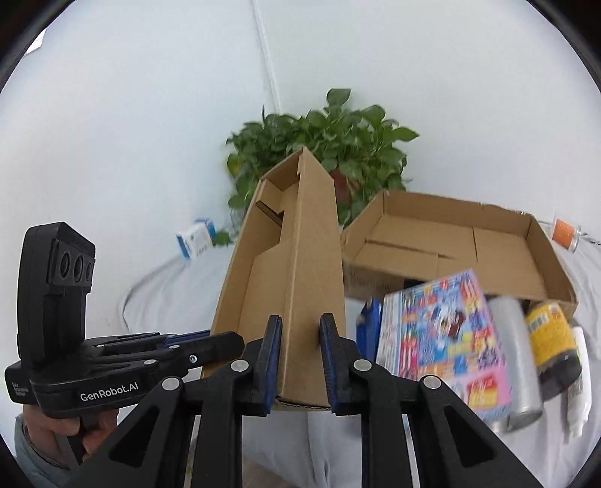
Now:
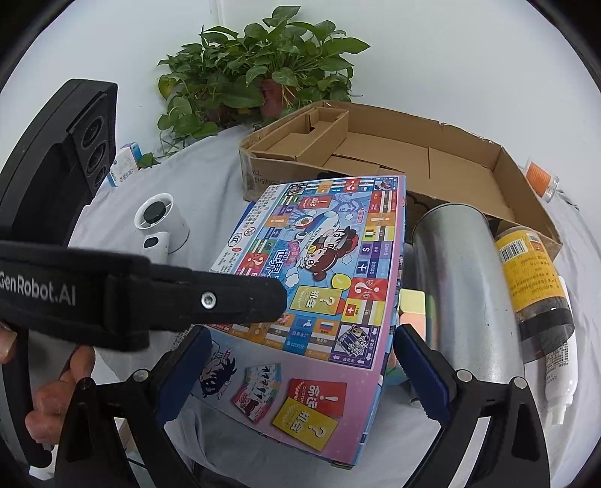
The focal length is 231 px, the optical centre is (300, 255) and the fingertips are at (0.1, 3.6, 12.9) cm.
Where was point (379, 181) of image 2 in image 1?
[459, 278]
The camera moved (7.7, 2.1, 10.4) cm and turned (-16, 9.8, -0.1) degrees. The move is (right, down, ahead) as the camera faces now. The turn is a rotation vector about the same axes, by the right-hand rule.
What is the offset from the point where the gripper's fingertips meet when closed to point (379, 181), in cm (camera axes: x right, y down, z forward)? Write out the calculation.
Same point in image 1: (459, 278)
Lens distortion: too large to triangulate
Depth ≈ 16.9 cm
Right of the camera ≈ 6.2 cm
Down from the camera ≈ -5.9 cm
Offset = (right, down, depth) − fingertips = (6.2, -5.9, 16.9) − (0.1, 3.6, 12.9) = (6.1, -9.5, 4.0) cm
If I closed now, would that point be between the fingertips? no
